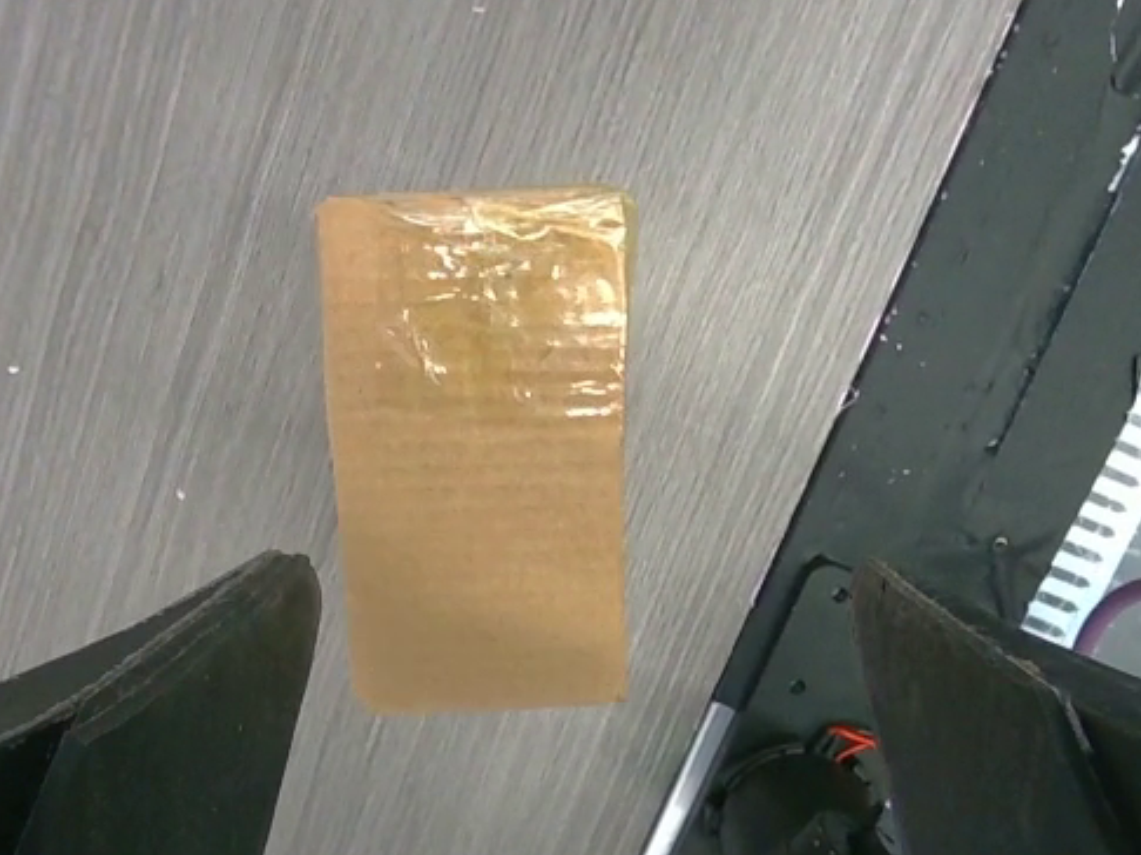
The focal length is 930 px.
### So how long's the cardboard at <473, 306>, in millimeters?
Roughly 89 millimeters.

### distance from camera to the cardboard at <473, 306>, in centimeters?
Roughly 15.2 centimeters.

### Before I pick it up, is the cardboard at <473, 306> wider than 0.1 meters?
No.

